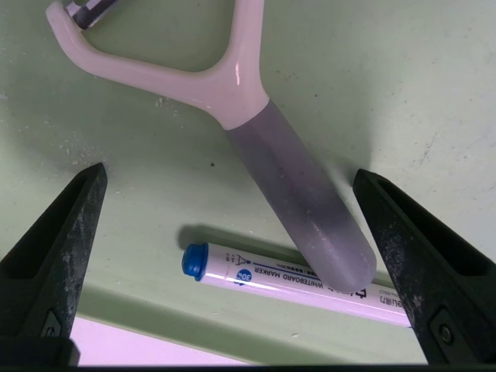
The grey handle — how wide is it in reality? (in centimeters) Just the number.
2.1
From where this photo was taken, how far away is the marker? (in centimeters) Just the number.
13.0
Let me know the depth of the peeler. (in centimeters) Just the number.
9.7
